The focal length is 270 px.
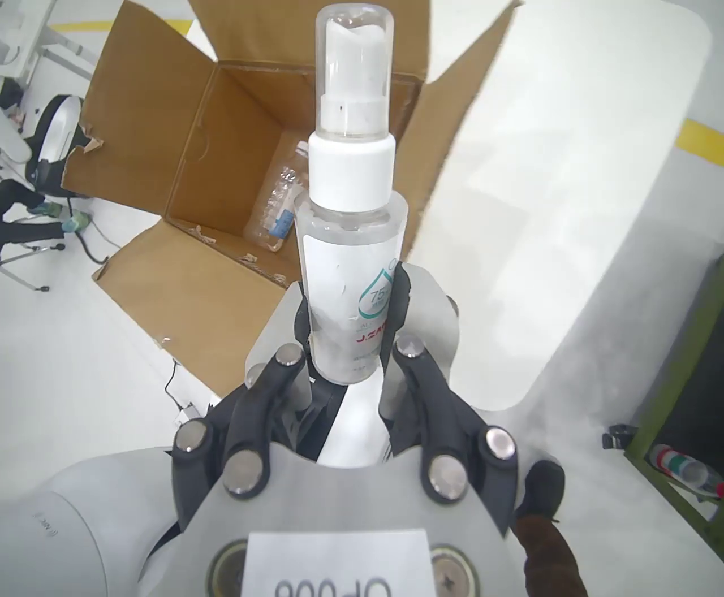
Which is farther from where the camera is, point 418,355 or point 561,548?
point 561,548

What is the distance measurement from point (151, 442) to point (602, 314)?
2.216 m

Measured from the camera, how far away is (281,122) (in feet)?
1.541

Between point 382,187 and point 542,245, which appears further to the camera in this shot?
point 542,245

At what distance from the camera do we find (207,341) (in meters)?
0.269

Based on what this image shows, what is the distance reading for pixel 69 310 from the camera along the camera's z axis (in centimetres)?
195.1

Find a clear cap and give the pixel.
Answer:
[354, 72]

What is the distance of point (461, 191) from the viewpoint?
1.228 feet

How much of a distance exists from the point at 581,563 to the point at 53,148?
129.43 inches

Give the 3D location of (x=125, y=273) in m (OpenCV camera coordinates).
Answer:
(-0.279, -0.023, 0.332)

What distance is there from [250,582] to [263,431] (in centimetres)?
2.8

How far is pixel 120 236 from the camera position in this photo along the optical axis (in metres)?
1.746

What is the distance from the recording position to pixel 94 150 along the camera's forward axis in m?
0.299

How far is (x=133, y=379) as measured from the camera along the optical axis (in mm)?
1620

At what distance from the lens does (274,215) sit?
0.436 meters

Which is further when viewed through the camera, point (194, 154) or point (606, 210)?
point (194, 154)

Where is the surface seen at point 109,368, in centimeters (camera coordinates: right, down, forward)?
(-155.3, 50.1, 171.4)

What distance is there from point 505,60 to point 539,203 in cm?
21.1
